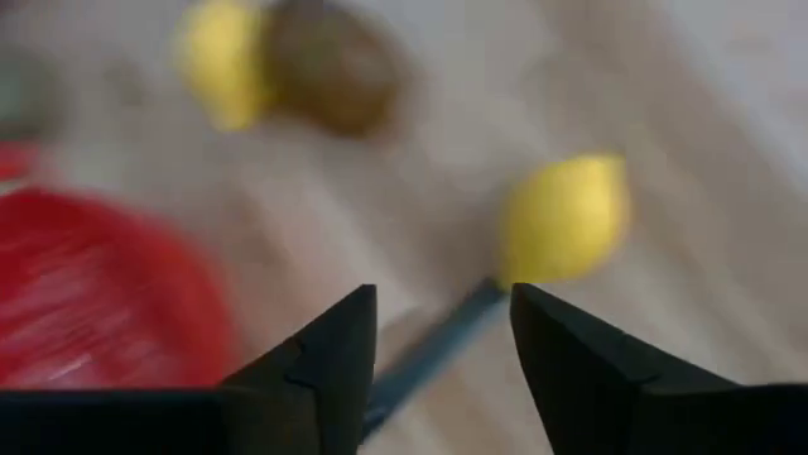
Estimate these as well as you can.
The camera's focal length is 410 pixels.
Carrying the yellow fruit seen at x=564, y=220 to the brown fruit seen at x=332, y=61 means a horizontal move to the left in the frame.
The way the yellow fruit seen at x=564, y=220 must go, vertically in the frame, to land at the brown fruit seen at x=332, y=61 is up.
